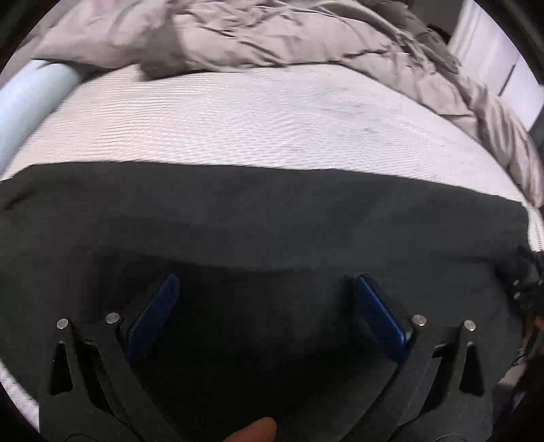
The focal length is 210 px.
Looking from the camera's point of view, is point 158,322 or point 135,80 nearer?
point 158,322

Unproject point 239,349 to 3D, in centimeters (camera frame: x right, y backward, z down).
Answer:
(-1.5, -10.1, 7.5)

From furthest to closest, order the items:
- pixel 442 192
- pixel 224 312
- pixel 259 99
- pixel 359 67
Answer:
pixel 359 67
pixel 259 99
pixel 442 192
pixel 224 312

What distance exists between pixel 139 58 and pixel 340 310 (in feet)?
1.75

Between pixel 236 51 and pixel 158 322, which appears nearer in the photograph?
pixel 158 322

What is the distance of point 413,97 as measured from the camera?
0.44 metres

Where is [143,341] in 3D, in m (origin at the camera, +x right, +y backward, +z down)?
(-0.050, -0.064, 0.051)

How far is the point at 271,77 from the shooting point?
0.35m

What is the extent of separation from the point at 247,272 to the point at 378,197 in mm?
140

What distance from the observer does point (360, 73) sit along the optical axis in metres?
0.46

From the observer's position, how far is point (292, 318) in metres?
0.12

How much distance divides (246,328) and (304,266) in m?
0.06

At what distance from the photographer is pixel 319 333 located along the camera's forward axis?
0.11 metres

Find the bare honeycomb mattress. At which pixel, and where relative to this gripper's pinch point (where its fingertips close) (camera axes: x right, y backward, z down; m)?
(258, 122), offset (-0.009, -0.119, -0.154)

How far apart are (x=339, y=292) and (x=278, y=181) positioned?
102mm

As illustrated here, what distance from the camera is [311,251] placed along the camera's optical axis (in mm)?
142

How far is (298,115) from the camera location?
271mm

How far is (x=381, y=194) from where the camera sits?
18.2cm
